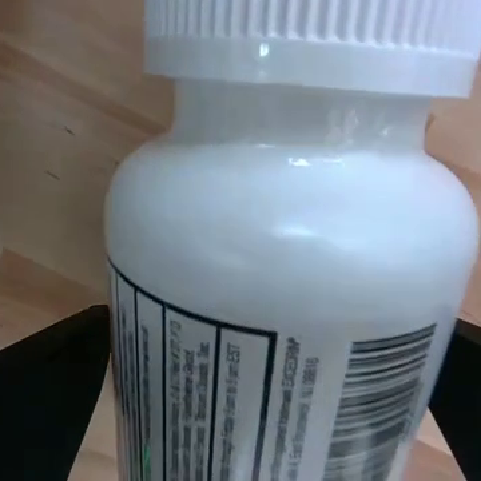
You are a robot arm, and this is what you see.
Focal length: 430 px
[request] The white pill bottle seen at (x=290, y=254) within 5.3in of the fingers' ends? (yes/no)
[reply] yes
